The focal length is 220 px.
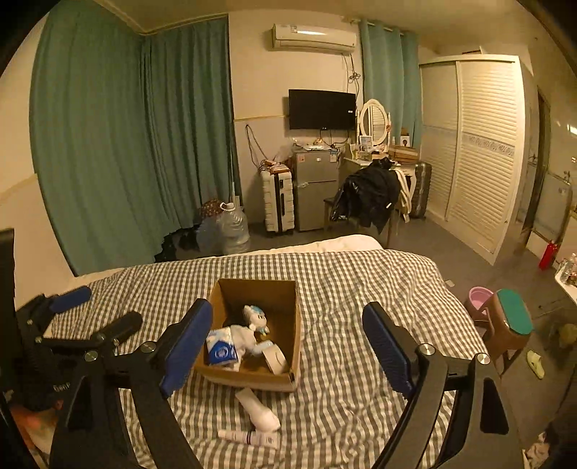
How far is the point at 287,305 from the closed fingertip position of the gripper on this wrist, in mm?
398

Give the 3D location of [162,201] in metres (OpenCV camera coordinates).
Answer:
(-1.357, -0.435, 2.114)

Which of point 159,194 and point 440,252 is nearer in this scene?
point 440,252

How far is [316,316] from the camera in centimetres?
52.1

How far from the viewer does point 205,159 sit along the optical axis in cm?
215.8

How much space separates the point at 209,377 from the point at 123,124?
1.945 metres

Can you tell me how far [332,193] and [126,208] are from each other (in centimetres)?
184.8

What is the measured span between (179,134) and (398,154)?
2.263m

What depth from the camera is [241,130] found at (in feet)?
6.630

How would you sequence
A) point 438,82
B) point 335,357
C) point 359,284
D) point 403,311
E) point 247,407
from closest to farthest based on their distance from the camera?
point 247,407 → point 335,357 → point 403,311 → point 359,284 → point 438,82

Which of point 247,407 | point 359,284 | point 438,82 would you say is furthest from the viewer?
point 438,82

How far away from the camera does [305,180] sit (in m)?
1.996

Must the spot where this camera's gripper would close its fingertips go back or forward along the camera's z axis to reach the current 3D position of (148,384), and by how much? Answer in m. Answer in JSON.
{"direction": "back", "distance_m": 0.076}

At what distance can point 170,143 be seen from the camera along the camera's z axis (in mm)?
1934

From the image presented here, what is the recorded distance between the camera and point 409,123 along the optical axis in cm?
215.9

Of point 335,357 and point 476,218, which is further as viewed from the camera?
point 476,218

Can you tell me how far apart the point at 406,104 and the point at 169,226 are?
3.139m

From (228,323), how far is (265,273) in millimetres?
193

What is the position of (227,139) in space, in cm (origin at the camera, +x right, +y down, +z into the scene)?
(-64.2, -107.7, 210.4)

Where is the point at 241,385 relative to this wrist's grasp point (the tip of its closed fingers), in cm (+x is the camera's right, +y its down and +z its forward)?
(-8.8, 22.7, 21.3)

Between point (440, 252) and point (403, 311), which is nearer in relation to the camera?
point (403, 311)

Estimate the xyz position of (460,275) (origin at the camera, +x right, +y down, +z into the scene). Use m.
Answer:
(1.454, 0.285, 1.453)

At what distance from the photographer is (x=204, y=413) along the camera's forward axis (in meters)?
0.315

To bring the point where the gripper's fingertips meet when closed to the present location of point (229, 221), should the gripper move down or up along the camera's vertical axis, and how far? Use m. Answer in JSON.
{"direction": "up", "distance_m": 0.203}

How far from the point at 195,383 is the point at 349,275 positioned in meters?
0.498

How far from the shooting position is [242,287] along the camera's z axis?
19.44 inches

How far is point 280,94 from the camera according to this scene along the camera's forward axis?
189.3 cm
